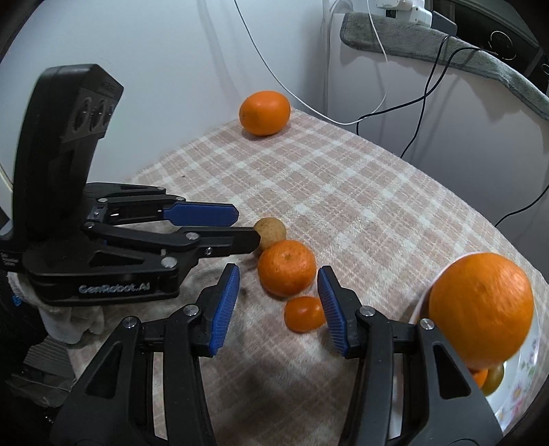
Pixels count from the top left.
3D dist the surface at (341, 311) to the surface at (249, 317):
8cm
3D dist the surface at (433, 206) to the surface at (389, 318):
14cm
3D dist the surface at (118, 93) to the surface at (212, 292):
15cm
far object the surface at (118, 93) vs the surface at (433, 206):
the surface at (433, 206)
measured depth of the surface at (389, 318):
13cm
